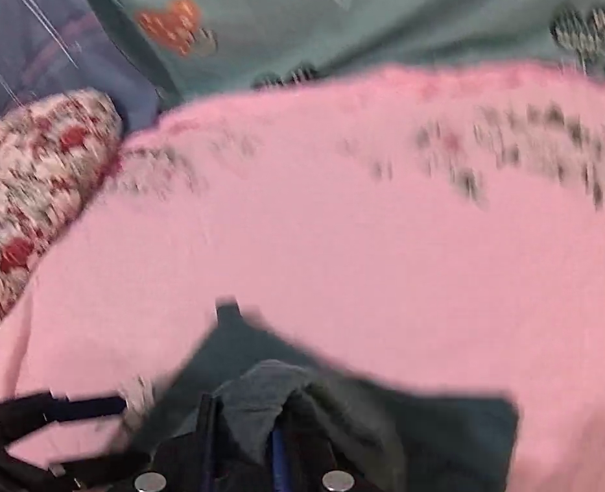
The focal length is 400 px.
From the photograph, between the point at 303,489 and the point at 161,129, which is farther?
the point at 161,129

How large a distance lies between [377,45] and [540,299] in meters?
0.51

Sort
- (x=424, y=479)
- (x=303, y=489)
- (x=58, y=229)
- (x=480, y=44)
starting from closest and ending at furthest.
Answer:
1. (x=303, y=489)
2. (x=424, y=479)
3. (x=480, y=44)
4. (x=58, y=229)

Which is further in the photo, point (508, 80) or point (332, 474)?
point (508, 80)

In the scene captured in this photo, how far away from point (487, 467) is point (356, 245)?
9.52 inches

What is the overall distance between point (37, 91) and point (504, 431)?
3.741ft

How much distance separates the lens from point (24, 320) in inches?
19.09

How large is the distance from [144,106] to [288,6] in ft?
1.25

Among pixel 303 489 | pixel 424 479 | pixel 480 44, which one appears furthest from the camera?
pixel 480 44

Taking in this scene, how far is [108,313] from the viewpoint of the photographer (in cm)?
43.5

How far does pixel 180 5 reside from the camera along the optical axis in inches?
25.31

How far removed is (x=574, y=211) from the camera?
13.02 inches

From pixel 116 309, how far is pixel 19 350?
0.579ft

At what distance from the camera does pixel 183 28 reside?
68.3 cm

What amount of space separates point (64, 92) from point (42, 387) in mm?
771

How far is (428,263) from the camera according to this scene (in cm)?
34.3

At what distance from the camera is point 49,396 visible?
224mm

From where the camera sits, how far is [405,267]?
1.139 feet

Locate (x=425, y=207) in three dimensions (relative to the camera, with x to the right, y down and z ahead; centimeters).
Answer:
(12.6, -4.2, 39.5)

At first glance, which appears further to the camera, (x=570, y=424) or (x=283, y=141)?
(x=283, y=141)

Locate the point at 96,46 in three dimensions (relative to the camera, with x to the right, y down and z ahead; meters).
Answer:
(-0.412, -0.445, 0.696)

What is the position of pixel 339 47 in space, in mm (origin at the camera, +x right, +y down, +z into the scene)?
(73, -347, 635)

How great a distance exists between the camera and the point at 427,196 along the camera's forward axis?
40.7cm
